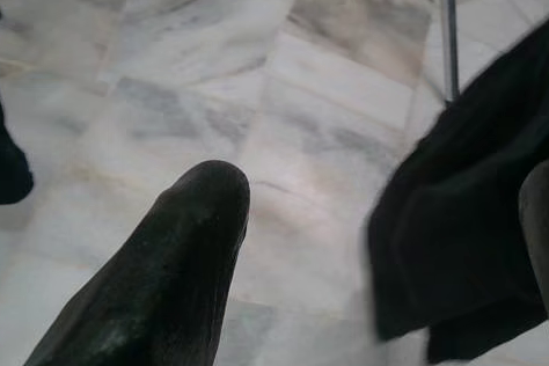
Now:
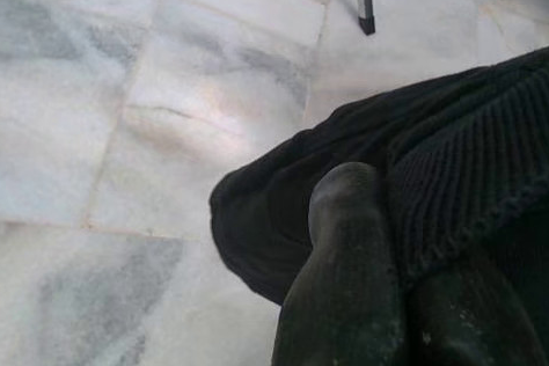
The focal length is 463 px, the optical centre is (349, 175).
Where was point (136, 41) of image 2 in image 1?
[245, 121]
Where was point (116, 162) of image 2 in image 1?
hidden
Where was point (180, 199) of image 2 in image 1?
[275, 269]
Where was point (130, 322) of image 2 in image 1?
out of view
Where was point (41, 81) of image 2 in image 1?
[166, 157]
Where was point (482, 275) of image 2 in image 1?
on the gripper
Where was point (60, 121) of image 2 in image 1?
hidden
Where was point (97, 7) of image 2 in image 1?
[215, 92]
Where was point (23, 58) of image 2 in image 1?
[154, 136]
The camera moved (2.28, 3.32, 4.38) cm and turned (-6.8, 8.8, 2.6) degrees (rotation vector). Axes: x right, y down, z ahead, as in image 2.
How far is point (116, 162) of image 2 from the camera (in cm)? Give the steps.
Same point in image 1: hidden, so can't triangulate
Estimated depth ≈ 64.2 cm
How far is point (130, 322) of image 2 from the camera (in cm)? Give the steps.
Same point in image 1: out of view, so can't triangulate
Estimated depth ≈ 58.8 cm
